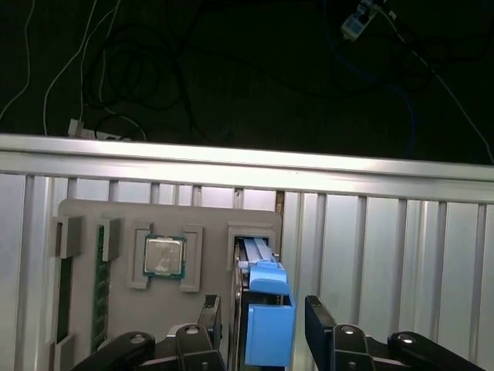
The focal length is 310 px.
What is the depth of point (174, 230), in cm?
27.8
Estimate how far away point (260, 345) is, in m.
0.13
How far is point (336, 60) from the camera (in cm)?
113.2
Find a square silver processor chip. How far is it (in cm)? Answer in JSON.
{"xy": [164, 258], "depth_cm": 27.0}
